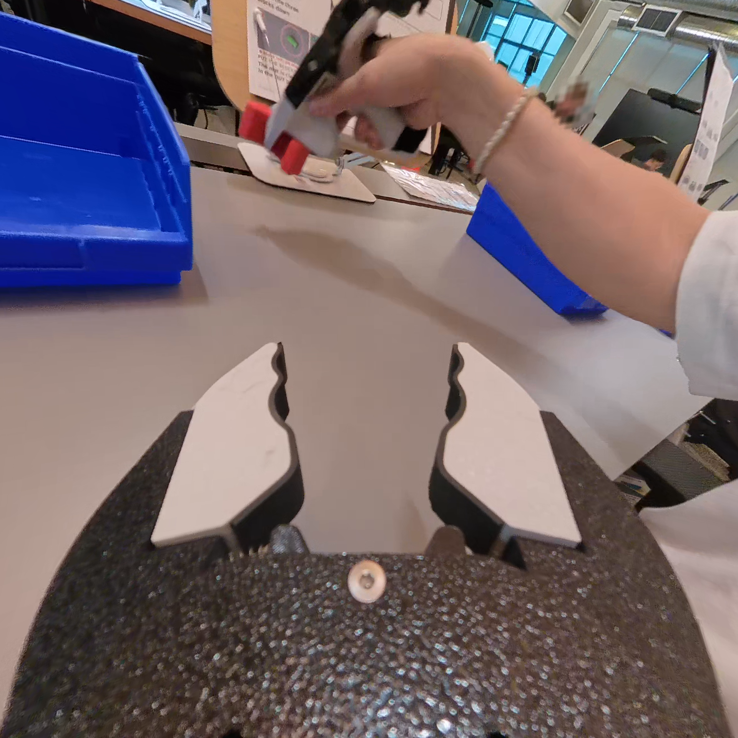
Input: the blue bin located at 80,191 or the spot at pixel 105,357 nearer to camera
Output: the spot at pixel 105,357
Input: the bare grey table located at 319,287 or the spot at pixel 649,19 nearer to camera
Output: the bare grey table located at 319,287
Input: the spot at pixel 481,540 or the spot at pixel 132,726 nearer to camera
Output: the spot at pixel 132,726
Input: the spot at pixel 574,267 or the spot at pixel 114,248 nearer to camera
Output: the spot at pixel 114,248
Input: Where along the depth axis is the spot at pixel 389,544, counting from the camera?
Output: 7.4 in
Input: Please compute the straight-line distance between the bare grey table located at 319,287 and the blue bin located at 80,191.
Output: 10.0 in
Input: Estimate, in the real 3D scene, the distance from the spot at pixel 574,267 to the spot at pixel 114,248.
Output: 14.8 in
